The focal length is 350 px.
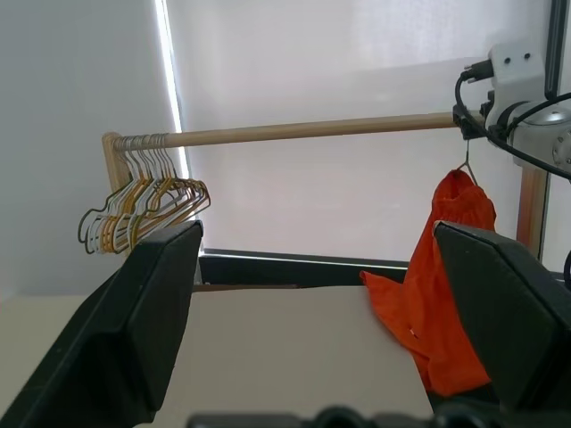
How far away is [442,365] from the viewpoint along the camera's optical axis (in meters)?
0.470

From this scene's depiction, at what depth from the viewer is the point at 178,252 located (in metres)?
0.084

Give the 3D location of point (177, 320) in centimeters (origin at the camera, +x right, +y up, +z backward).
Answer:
(-2.5, -2.6, -8.2)

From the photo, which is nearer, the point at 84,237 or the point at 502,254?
the point at 502,254

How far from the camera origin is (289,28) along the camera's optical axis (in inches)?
41.33

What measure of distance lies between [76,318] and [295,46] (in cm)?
113.3

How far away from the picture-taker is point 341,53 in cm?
104.0

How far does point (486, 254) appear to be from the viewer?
80 mm

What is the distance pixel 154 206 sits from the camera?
67.4 cm

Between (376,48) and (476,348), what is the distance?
3.527 feet

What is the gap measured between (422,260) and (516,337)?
0.567 metres

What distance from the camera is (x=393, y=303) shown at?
1.975 feet

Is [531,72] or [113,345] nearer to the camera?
[113,345]

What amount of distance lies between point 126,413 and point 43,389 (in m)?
0.020

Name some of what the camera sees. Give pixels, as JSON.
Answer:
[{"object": "wire hanger", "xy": [467, 160]}]

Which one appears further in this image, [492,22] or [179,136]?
[492,22]

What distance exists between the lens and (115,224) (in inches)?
24.86

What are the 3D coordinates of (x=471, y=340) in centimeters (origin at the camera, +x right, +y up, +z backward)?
(4.7, -3.3, -8.7)
